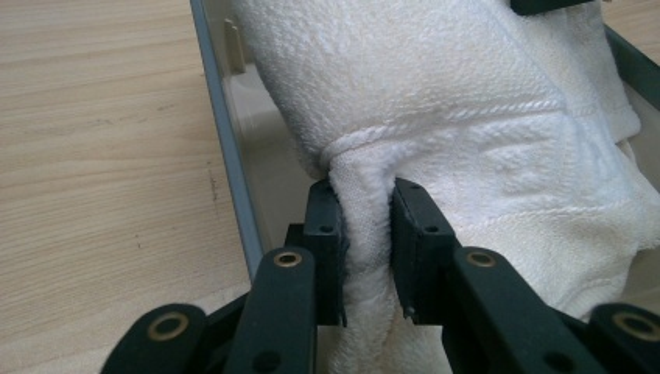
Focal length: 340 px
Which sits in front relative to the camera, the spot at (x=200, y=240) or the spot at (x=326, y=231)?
spot at (x=326, y=231)
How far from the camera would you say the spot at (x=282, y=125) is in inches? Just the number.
8.9
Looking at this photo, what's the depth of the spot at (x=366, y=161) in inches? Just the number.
3.6
